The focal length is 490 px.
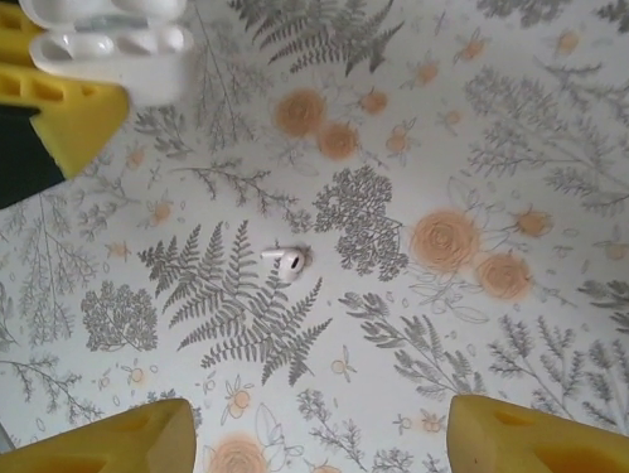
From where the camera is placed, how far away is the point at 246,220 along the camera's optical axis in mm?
358

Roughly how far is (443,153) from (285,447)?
0.216 m

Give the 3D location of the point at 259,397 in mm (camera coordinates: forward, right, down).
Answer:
(317, -36, 104)

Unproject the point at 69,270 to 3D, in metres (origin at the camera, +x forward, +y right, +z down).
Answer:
(0.387, -0.193, 0.027)

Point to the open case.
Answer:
[110, 24]

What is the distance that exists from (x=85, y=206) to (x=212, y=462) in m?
0.227

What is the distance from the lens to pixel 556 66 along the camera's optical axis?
33.1 centimetres

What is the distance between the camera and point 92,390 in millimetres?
351

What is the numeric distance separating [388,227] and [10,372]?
306mm

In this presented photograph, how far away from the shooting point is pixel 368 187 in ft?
1.118

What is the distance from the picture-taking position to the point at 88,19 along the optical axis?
188mm

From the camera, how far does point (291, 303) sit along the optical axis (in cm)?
33.0

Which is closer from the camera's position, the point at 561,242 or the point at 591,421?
the point at 591,421

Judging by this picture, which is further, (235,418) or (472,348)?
(235,418)

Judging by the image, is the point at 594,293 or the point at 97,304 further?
the point at 97,304

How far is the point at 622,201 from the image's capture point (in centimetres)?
29.4

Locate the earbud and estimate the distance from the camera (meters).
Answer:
(286, 260), 0.326 meters

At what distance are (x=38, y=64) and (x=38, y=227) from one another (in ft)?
0.883

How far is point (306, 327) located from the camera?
32.3cm
